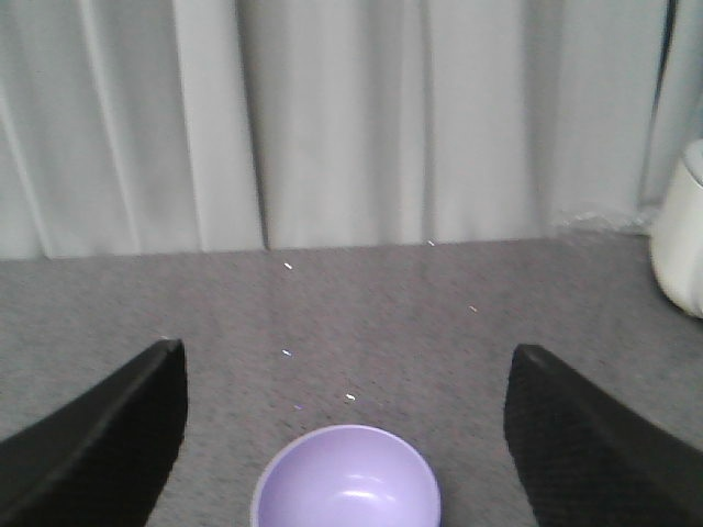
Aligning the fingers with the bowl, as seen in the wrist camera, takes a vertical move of 0.270 meters down.
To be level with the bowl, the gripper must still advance 0.252 meters.
